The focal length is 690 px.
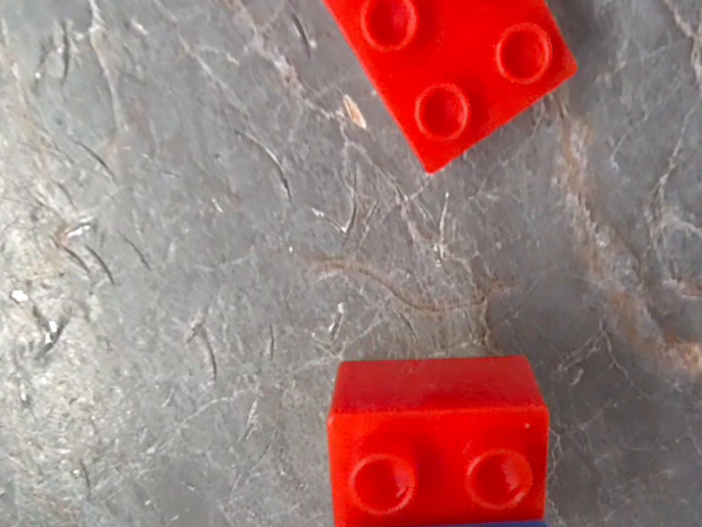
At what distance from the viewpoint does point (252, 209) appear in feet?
0.489

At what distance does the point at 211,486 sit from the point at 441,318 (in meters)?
0.067

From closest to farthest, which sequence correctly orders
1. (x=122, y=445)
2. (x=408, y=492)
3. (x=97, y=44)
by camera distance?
(x=408, y=492) < (x=97, y=44) < (x=122, y=445)

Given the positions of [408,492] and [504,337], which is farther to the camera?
[504,337]

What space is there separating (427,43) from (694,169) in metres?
0.065

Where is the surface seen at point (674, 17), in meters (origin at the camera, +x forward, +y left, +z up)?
(0.133, -0.065, 0.045)

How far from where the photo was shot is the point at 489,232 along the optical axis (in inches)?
5.75

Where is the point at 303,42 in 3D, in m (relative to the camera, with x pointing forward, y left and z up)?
(0.141, 0.008, 0.039)

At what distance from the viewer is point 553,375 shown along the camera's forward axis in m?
0.152

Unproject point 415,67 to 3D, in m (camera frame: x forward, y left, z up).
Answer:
(0.120, -0.012, 0.030)

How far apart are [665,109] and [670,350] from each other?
0.050 metres

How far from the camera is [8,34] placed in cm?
14.5

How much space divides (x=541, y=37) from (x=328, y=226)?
0.057 metres

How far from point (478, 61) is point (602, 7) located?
0.113ft

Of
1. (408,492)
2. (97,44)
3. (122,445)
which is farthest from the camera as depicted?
(122,445)

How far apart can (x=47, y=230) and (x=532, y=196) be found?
0.331 feet

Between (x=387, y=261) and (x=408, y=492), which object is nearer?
(x=408, y=492)

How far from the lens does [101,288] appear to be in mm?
155

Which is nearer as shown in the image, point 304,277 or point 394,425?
point 394,425

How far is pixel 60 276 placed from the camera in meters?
0.156

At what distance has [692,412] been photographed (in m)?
0.152

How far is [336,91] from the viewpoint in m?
0.142

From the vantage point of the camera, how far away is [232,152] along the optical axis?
0.481ft
